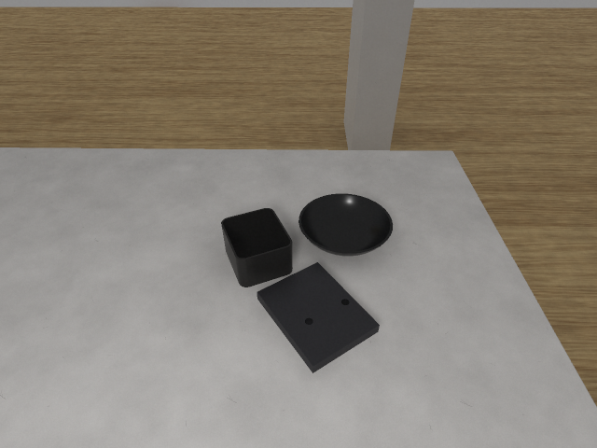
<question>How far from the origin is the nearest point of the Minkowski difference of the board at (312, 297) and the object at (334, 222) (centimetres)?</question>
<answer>1.4</answer>
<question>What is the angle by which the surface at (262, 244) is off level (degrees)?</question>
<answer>0</answer>
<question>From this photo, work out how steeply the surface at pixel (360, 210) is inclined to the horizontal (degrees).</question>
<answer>46</answer>
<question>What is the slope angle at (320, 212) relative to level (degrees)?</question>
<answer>45</answer>
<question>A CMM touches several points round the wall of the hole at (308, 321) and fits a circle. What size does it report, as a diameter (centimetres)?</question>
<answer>0.8</answer>
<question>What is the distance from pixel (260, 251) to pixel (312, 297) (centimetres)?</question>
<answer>9.3</answer>
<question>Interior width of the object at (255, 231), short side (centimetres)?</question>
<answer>5.6</answer>
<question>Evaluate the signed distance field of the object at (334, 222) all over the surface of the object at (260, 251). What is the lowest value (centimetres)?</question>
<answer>2.1</answer>
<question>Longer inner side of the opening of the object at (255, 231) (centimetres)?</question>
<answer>6.6</answer>
